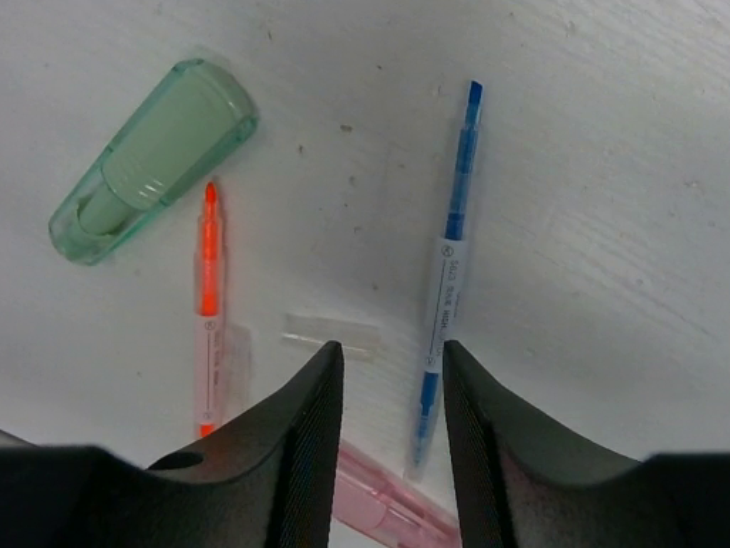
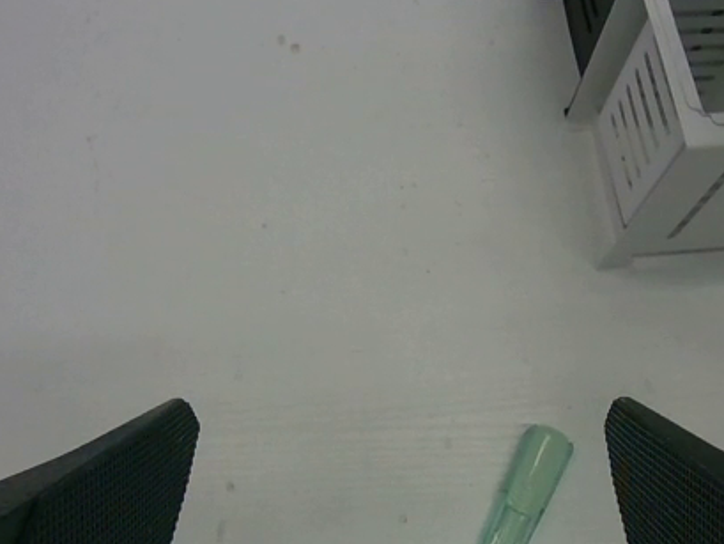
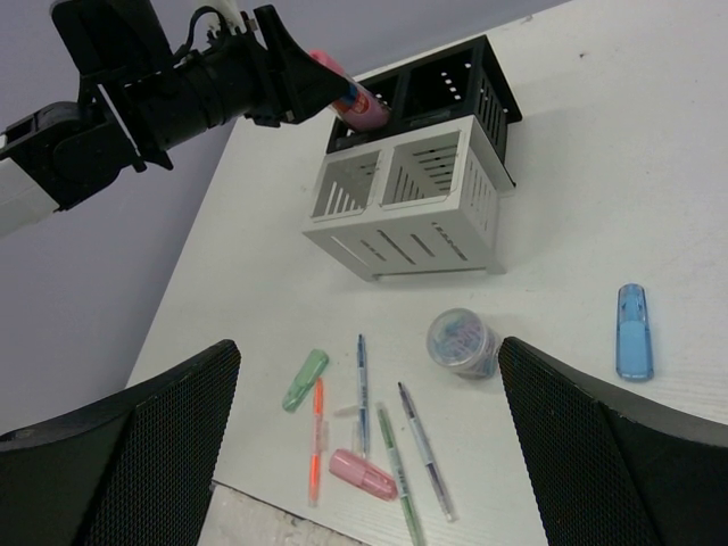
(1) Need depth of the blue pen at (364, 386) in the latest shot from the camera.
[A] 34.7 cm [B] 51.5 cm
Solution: B
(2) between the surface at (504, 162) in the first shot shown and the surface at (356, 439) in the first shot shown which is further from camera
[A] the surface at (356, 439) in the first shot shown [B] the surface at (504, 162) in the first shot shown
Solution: A
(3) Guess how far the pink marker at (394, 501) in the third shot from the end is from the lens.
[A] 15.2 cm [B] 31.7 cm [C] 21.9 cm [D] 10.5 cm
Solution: C
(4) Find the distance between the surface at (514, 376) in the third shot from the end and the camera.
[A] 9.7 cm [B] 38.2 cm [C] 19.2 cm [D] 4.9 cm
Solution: C
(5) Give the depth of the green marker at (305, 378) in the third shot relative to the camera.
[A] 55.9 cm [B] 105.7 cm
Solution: A
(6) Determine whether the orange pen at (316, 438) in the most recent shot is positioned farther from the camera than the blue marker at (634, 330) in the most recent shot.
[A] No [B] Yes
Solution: B
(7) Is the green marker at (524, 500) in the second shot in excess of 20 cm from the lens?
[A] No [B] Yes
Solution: B
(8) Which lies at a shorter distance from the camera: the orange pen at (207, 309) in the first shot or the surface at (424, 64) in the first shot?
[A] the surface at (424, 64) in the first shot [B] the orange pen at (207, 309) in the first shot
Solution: A
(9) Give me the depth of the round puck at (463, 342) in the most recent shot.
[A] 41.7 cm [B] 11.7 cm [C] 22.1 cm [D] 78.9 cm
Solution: A
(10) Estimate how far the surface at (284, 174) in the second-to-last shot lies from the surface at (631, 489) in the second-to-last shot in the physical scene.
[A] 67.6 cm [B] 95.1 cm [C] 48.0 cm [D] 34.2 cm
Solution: D
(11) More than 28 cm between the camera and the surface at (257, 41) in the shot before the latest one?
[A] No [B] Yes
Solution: B
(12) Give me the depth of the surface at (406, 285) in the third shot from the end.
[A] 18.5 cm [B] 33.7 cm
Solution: A
